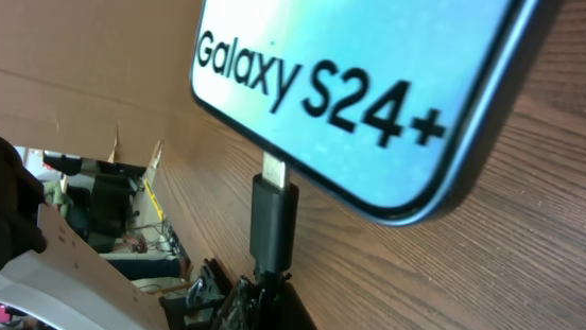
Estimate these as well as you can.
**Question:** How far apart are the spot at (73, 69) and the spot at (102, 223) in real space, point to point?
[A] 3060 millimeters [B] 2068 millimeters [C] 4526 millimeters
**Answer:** A

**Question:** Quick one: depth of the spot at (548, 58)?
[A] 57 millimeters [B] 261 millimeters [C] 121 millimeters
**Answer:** B

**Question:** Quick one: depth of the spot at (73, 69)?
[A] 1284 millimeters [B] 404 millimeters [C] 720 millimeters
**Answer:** C

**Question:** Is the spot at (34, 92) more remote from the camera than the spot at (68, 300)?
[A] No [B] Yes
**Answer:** B

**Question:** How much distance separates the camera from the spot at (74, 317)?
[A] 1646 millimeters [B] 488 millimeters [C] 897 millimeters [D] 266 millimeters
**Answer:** D

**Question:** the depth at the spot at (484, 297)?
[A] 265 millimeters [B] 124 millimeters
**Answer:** A

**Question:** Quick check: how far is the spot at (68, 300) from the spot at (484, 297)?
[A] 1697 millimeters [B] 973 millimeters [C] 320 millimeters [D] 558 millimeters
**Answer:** C

